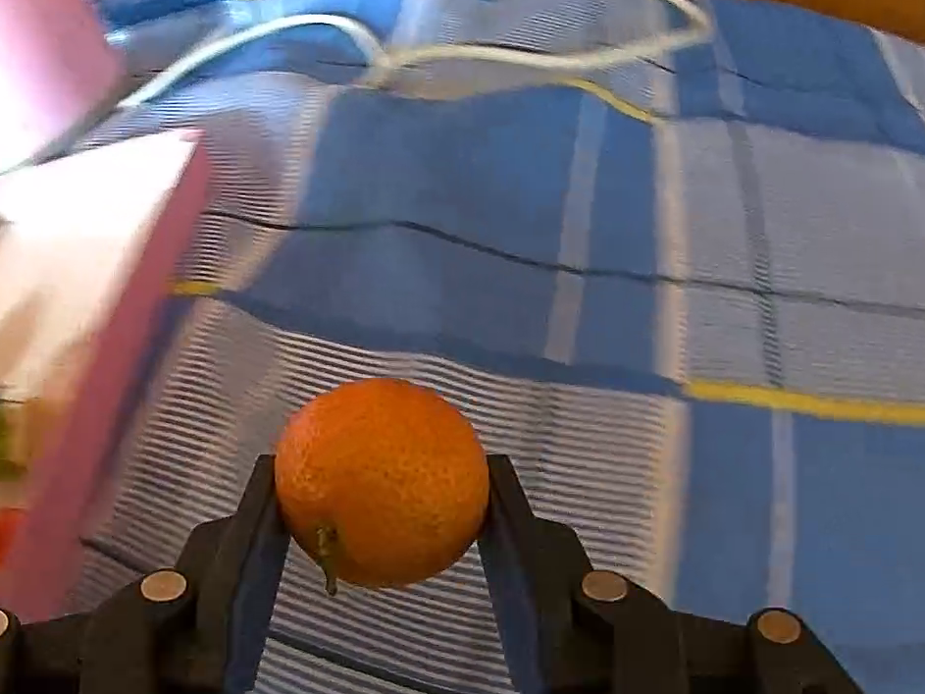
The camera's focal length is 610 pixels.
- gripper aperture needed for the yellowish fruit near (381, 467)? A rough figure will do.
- Approx. 4 cm.
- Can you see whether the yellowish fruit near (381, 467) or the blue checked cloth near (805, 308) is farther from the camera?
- The blue checked cloth.
